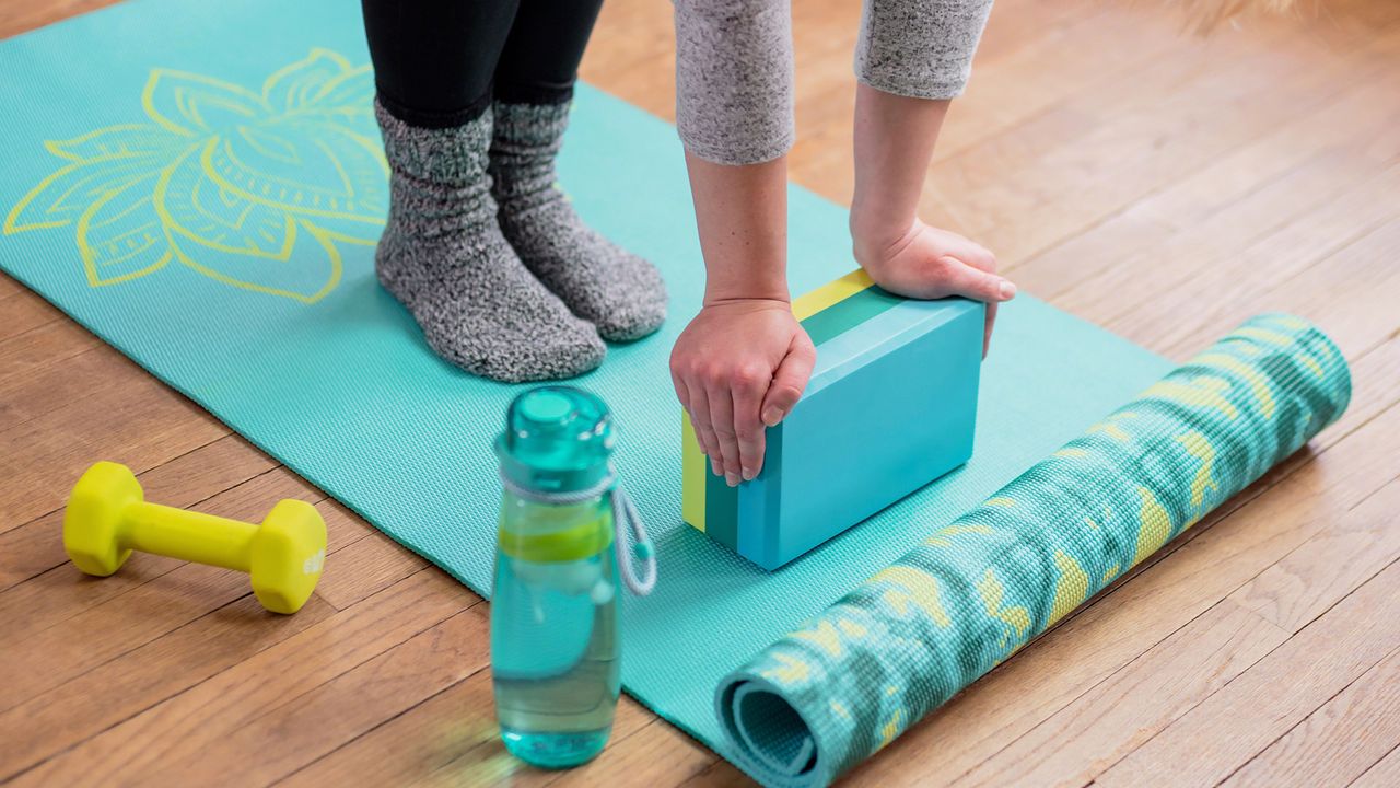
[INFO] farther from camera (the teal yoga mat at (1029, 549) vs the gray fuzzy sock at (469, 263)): The gray fuzzy sock.
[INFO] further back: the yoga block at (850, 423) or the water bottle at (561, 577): The yoga block.
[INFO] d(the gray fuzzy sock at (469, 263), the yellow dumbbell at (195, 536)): 0.35 m.
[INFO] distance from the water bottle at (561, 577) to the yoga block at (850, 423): 0.27 m.
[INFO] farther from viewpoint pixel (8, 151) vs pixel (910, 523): Pixel (8, 151).
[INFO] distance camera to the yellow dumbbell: 1.32 m.
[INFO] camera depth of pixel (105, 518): 1.32 m.
